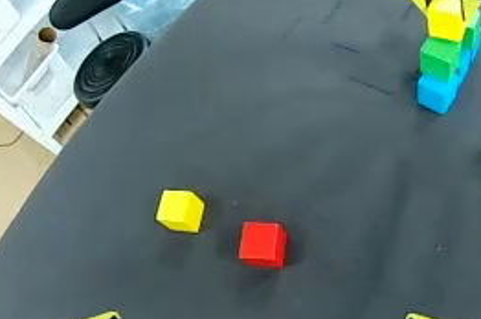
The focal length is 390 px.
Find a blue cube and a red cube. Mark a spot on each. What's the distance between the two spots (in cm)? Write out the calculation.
Blue cube: at (436, 96), depth ~ 32.1 cm
Red cube: at (265, 239), depth ~ 30.5 cm
Offset in the image plane ~ 19.9 cm
Depth offset = 32.1 - 30.5 = 1.6 cm
Distance = sqrt(offset in the image plane**2 + depth offset**2) = sqrt(19.9**2 + 1.6**2) = 20.0 cm
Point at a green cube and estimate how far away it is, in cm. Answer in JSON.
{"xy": [439, 55], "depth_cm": 29.4}
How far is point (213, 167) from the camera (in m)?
0.386
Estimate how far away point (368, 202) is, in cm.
32.2
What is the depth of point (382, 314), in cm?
27.9
